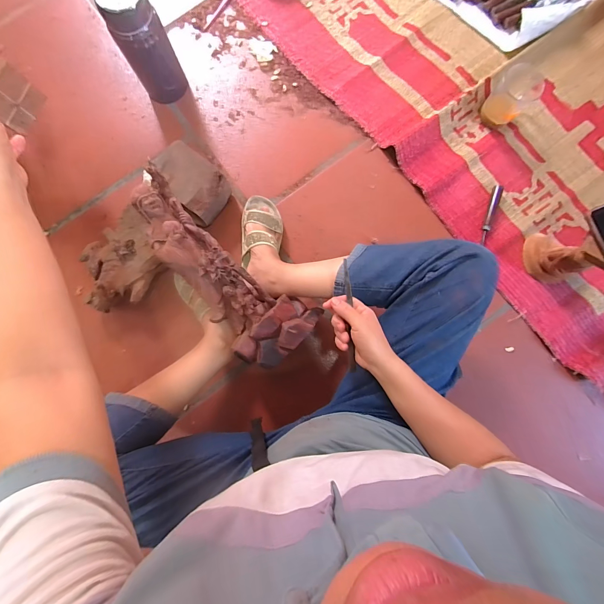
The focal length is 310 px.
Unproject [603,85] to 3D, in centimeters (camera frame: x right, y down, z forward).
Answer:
(71.2, -51.2, 73.4)

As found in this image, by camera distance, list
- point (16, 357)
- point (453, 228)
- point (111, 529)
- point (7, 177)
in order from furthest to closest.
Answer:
1. point (453, 228)
2. point (7, 177)
3. point (16, 357)
4. point (111, 529)

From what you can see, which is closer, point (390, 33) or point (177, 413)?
point (177, 413)

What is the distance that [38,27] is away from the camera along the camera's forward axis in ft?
2.479

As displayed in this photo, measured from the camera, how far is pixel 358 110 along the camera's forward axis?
0.738 m

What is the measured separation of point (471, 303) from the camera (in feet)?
1.548

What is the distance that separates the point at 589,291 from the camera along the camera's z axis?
2.275 ft

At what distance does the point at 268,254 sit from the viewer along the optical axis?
615mm

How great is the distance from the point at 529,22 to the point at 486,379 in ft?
2.696

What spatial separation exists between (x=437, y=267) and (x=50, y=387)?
0.489 metres

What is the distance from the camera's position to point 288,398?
69.6 cm

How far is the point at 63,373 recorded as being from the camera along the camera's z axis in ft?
0.843

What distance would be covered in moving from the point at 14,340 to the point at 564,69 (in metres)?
1.134

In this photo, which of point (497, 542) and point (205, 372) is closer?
point (497, 542)

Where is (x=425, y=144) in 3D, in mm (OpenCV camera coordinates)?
(290, -370, 731)

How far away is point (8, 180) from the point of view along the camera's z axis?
0.312m

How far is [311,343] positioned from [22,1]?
1102mm

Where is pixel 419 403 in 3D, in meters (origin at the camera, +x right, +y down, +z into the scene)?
(0.161, 0.139, 0.424)

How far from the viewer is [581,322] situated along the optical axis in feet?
2.258

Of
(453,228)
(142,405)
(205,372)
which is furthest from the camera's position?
(453,228)

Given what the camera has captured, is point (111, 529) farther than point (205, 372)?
No

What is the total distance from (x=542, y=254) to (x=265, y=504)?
0.730m

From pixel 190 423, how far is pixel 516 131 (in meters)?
1.008
